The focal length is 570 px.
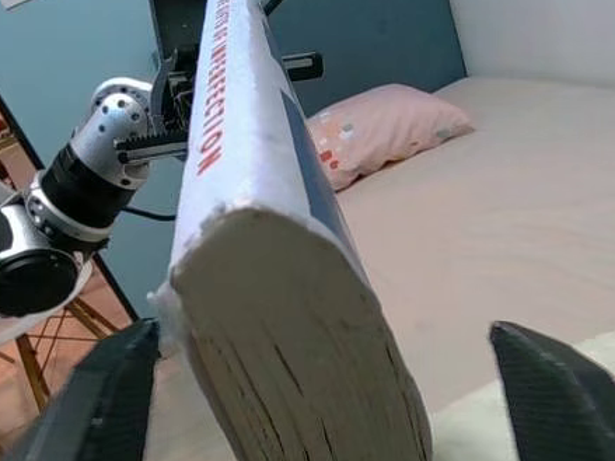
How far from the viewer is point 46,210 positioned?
403 millimetres

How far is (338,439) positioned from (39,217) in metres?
0.358

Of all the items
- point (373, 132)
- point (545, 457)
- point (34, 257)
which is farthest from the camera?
point (373, 132)

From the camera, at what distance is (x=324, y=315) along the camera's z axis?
3.97 inches

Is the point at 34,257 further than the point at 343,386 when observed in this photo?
Yes

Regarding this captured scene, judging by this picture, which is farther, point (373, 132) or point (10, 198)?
point (373, 132)

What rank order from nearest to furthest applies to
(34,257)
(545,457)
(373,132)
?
1. (545,457)
2. (34,257)
3. (373,132)

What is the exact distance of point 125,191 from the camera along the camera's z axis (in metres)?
0.419

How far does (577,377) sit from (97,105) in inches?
15.06

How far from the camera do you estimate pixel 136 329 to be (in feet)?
0.350

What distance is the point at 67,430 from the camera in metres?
0.073

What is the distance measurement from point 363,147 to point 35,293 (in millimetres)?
831

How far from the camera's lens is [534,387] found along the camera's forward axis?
9.6cm

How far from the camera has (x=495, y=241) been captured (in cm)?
87.6

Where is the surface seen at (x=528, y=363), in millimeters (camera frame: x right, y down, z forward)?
(38, 23, 99)

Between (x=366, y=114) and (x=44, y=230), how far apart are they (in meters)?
0.865

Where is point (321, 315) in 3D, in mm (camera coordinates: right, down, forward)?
(2, 15, 101)

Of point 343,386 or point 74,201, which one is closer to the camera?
point 343,386

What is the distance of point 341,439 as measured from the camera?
0.112 meters

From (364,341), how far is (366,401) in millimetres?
14

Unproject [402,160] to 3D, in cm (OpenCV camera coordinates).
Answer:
(19.5, -14.3, 119.9)

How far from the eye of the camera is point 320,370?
10.5 centimetres
